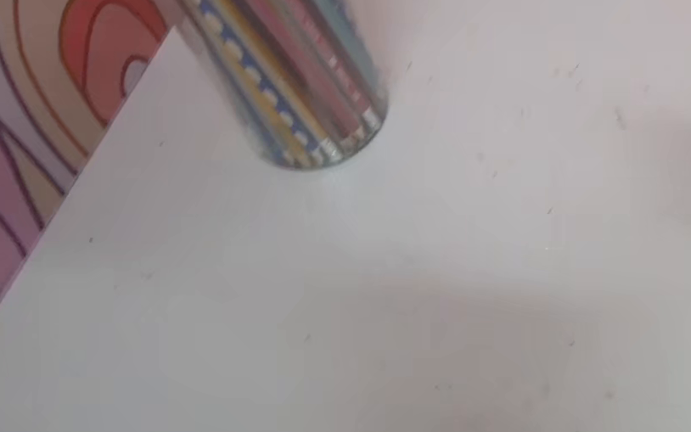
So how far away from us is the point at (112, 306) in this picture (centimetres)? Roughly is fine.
~34 centimeters
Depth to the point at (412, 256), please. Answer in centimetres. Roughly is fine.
~30 centimeters
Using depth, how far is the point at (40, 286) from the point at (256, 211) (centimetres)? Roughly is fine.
~11 centimeters
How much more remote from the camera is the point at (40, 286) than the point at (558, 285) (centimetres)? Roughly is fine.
~9 centimeters
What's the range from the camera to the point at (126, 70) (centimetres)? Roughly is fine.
~48 centimeters
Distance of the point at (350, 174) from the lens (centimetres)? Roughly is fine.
~34 centimeters
